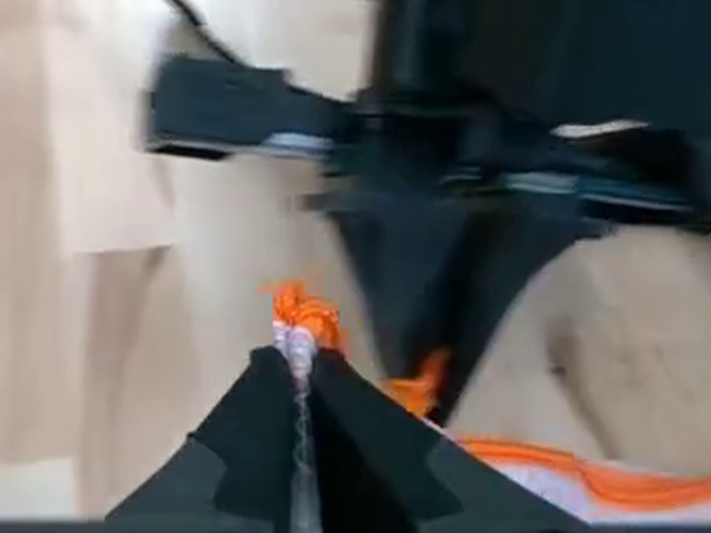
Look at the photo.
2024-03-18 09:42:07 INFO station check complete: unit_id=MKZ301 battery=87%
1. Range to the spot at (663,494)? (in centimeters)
Approx. 25.7 cm.
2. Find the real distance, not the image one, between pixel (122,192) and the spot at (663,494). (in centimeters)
Approx. 22.5 cm.
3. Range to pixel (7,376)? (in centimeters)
Approx. 20.7 cm.
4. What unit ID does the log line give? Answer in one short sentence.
The unit ID is MKZ301.
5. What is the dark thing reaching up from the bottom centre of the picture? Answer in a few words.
A pair of gripper fingers
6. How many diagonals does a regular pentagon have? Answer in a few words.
Five diagonals
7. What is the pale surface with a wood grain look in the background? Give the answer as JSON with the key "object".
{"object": "wooden surface"}
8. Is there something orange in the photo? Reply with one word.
Yes
